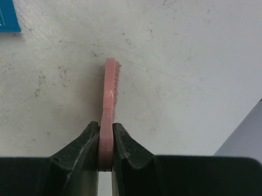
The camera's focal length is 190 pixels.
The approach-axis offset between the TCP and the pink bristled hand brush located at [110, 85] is 4 cm.
